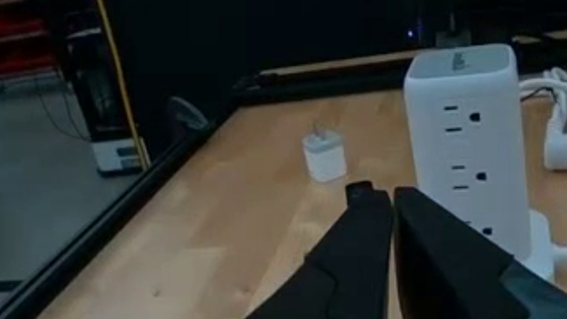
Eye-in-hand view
Operator: quick q: the charger at (x=325, y=154) farther from cam than the spot at (x=187, y=311)? Answer yes or no.
Robot: yes
Operator: Give me the depth of the spot at (x=243, y=39). Report lengths in cm. Leave out the unit.
Robot: 146.6
Operator: Which is closer: the spot at (x=349, y=142), the spot at (x=398, y=81)?
Robot: spot at (x=349, y=142)
Operator: the spot at (x=145, y=272) further from lens than the spot at (x=89, y=152)
Answer yes or no.
Robot: no
Operator: Quick one: depth of the spot at (x=264, y=258) (cm)? Leave out the unit.
Robot: 46.3
Operator: How long would a straight line from the spot at (x=349, y=142) to the spot at (x=145, y=272) be (cm)? Leave out the unit.
Robot: 26.7
Operator: Give the 3D distance separating the charger at (x=325, y=154) and the spot at (x=398, y=81). Report lengths in cm. Leave out the unit.
Robot: 25.2
